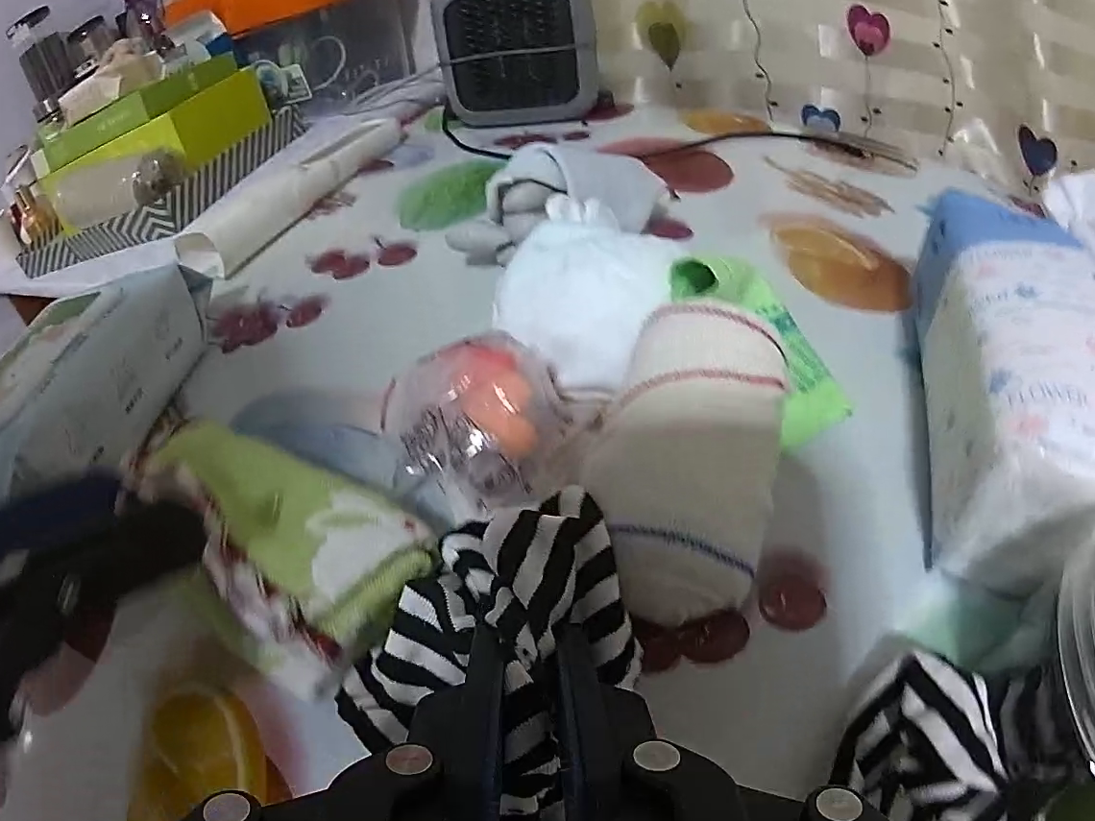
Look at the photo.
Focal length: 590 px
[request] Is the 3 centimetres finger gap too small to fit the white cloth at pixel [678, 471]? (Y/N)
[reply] Y
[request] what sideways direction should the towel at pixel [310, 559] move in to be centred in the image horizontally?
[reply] Right
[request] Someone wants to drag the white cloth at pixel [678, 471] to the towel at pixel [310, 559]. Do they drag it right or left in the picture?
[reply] Left
